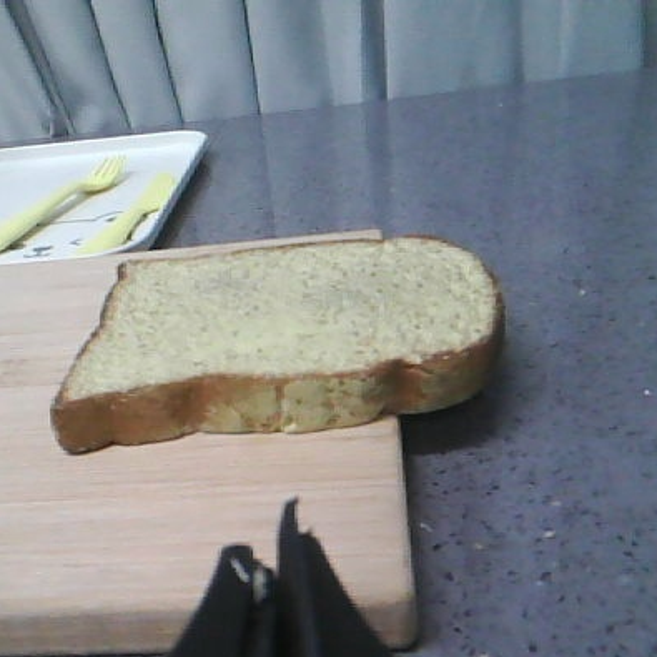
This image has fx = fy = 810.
How much approach distance remains between the fingertips and the bread?
=> About 15.3 centimeters along the axis.
Give the horizontal offset in the image from the fingertips to the bread.
=> Probably 2.4 centimeters to the right.
